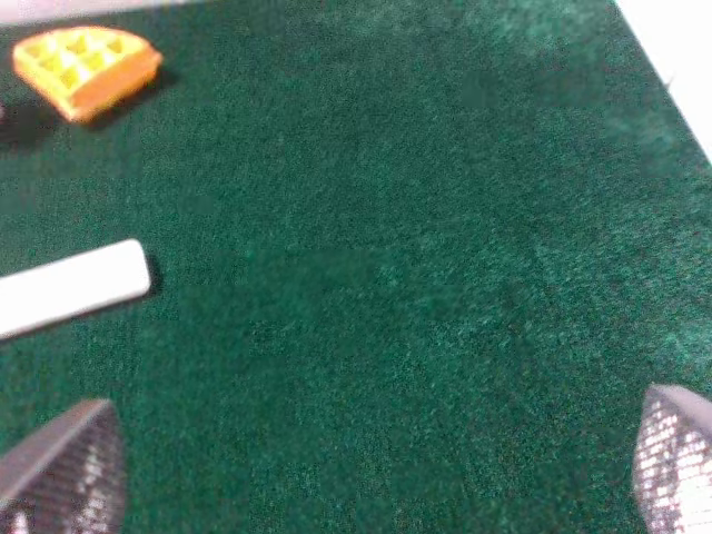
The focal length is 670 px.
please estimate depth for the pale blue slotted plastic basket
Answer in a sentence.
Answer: I don't see a pale blue slotted plastic basket.
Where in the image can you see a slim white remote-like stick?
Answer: (68, 288)
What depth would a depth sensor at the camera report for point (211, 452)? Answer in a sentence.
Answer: The scene depth at point (211, 452) is 39.1cm.
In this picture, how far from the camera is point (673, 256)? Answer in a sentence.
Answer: The depth of point (673, 256) is 45.1cm.
